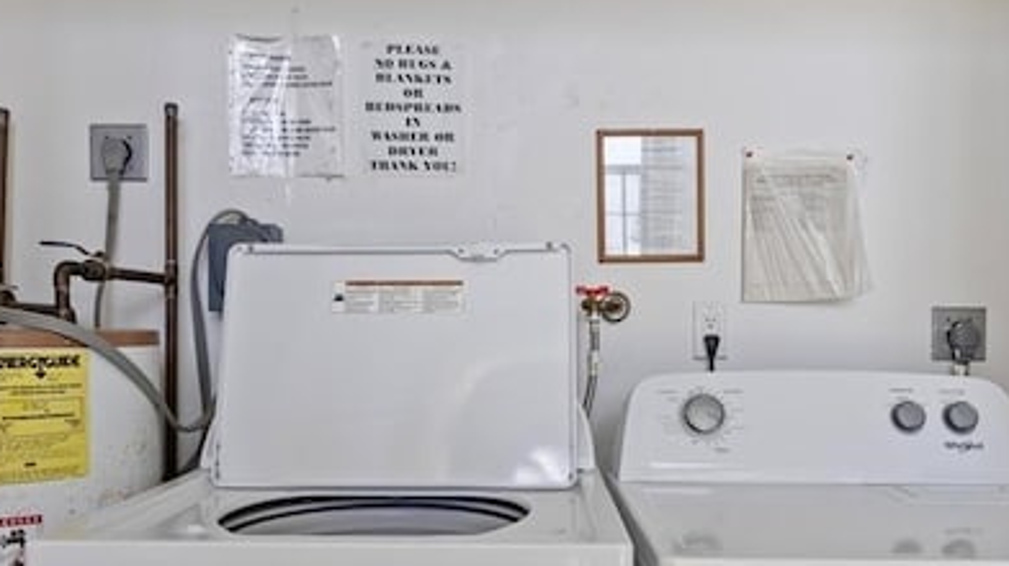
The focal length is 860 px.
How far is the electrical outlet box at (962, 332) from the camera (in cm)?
159.8
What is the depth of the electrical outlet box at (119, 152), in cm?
154.8
